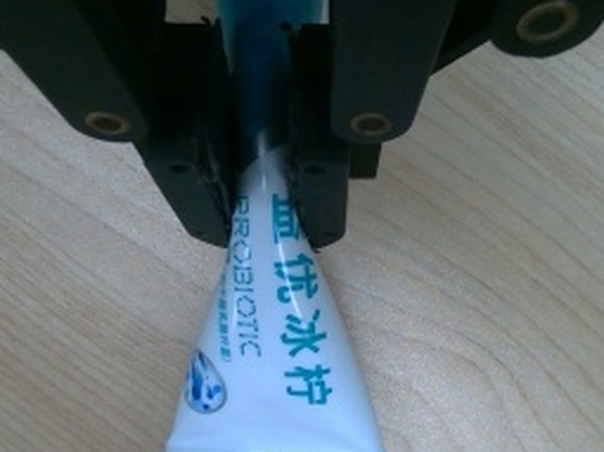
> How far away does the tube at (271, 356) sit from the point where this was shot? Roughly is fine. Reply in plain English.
Roughly 85 mm from the viewpoint.
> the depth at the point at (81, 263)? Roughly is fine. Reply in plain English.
I'd estimate 122 mm.
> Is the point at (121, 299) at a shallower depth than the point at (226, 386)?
No.
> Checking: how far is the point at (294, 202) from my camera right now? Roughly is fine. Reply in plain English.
90 mm, roughly.
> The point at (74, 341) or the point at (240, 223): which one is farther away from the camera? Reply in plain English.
I think the point at (74, 341).
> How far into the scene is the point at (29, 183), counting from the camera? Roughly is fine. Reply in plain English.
Estimated at 122 mm.
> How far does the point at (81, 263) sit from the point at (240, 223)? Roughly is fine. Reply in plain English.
Around 54 mm.
